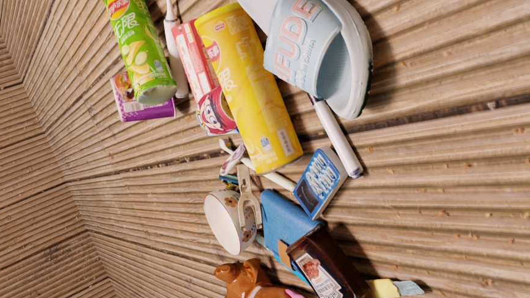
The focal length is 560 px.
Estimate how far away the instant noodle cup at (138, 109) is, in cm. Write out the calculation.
Edge pixels: (115, 100), (173, 100)
Physical size across the line of sight ≈ 10.5 cm
Size in the image = 173 - 115 = 58 px
Distance from the camera = focal length · physical size / size in the image = 560 · 10.5 / 58 = 101.4 cm
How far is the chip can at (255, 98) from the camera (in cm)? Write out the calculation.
Edge pixels: (216, 8), (282, 166)
Physical size across the line of sight ≈ 21.9 cm
Size in the image = √((282 - 216)² + (166 - 8)²) = 171 px
Distance from the camera = focal length · physical size / size in the image = 560 · 21.9 / 171 = 71.7 cm
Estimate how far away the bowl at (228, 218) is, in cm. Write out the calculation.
Edge pixels: (229, 190), (230, 253)
Physical size across the line of sight ≈ 10.7 cm
Size in the image = √((230 - 229)² + (253 - 190)²) = 63 px
Distance from the camera = focal length · physical size / size in the image = 560 · 10.7 / 63 = 95.1 cm
